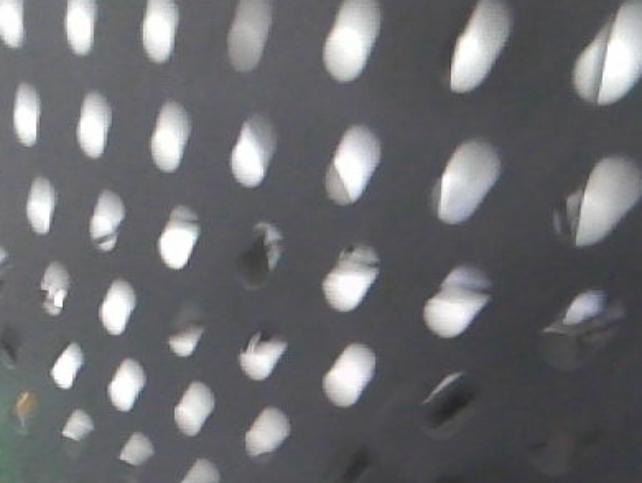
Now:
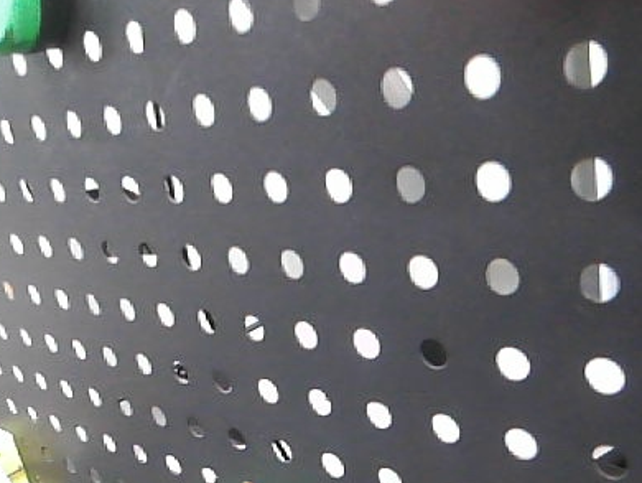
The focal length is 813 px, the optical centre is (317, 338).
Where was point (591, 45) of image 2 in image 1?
out of view
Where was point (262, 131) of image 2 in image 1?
out of view
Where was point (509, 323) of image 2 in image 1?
[255, 220]
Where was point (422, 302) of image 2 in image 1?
[164, 186]
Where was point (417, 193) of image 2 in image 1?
[164, 49]
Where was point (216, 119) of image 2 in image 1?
out of view
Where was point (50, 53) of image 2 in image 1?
out of view
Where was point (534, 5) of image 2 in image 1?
out of view
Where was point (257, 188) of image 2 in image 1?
out of view
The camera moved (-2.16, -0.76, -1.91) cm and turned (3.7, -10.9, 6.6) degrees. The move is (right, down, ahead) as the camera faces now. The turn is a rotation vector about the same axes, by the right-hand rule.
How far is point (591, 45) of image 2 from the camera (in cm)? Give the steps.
In image 1: out of view, so can't triangulate
Estimated depth ≈ 11.9 cm
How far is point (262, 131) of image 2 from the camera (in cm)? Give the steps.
In image 1: out of view, so can't triangulate
Estimated depth ≈ 16.5 cm
